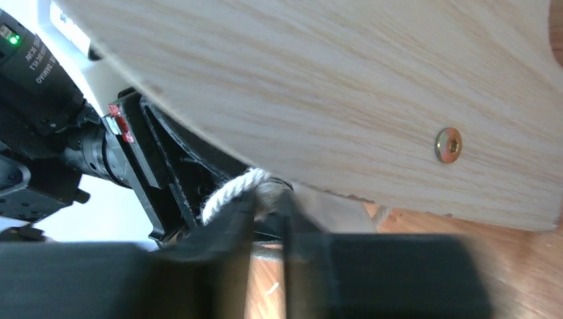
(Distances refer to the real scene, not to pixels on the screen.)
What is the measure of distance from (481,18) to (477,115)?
3.3cm

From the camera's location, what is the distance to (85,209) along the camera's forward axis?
2.606 feet

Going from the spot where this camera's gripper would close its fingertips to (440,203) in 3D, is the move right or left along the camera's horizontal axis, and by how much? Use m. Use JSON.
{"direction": "right", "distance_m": 0.056}

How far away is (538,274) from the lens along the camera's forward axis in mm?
143

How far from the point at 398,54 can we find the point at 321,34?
2.5 centimetres

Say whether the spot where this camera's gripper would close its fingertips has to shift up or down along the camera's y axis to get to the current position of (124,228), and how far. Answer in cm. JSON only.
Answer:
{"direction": "down", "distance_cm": 19.4}

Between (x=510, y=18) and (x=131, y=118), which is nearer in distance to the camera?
(x=510, y=18)

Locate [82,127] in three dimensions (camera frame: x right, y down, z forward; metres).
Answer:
(-0.131, -0.021, 0.189)

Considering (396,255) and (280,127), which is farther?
(280,127)

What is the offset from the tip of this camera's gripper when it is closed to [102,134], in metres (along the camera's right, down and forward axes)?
(-0.108, -0.033, 0.033)

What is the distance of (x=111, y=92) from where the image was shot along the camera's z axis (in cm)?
14.5

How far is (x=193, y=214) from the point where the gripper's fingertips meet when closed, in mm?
48

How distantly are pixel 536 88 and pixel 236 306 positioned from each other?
0.14 m

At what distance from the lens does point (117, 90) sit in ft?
0.48

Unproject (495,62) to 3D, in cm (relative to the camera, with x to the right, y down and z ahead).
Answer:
(7.8, -3.4, 10.1)

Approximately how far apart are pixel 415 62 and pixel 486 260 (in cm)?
14.5

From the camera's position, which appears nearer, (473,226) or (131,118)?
(131,118)

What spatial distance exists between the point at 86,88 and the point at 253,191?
0.328 feet

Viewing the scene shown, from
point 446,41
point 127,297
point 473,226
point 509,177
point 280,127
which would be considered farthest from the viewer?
point 473,226

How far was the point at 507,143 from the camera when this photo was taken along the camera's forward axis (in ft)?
0.35

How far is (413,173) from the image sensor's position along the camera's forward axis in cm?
8.1

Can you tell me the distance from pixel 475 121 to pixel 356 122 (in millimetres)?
53

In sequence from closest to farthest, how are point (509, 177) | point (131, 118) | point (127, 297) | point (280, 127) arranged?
point (127, 297) < point (280, 127) < point (509, 177) < point (131, 118)

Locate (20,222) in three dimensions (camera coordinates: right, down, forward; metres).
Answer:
(-0.209, 0.052, 0.228)

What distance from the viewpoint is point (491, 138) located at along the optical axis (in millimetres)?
101

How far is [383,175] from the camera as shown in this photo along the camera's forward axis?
76mm

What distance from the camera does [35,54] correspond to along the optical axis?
0.15 m
